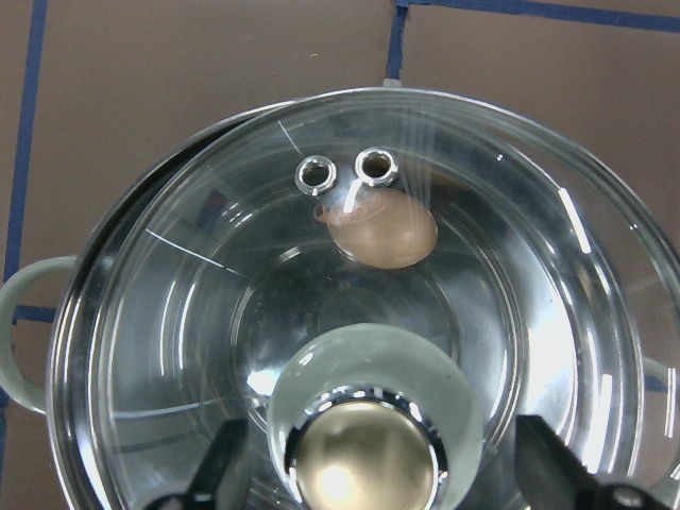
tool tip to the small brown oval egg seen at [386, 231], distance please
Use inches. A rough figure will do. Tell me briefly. Something like 5 in.
